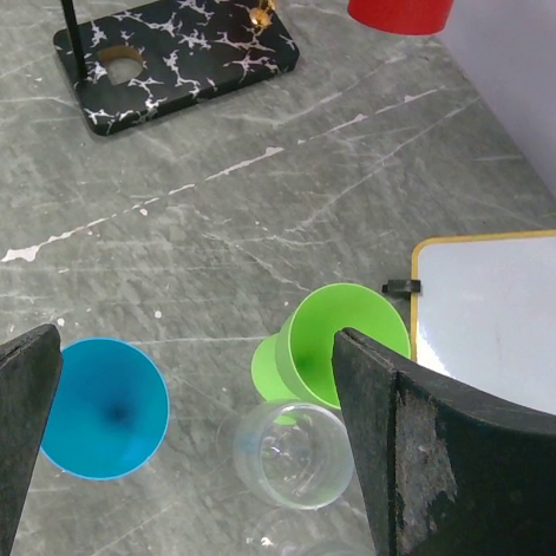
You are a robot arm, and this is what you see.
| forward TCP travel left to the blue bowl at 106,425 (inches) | 2.8 |
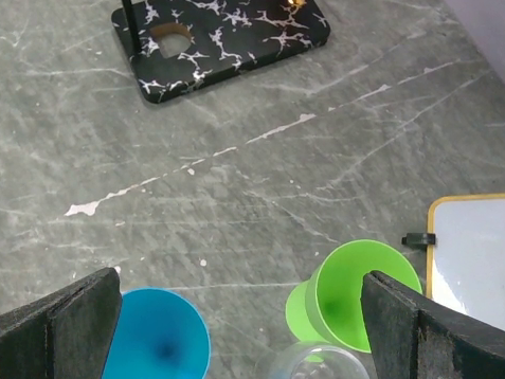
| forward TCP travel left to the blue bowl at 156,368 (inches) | 2.4 |
